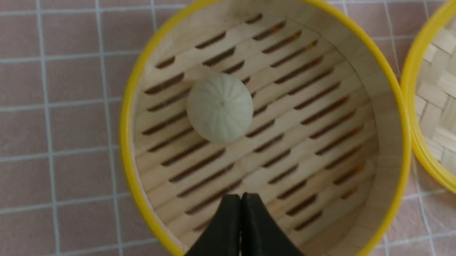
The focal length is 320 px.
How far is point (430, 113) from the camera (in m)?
0.338
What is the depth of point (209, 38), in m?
0.277
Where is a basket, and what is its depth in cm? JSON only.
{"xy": [320, 155], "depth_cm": 27.9}
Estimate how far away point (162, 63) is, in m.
0.270
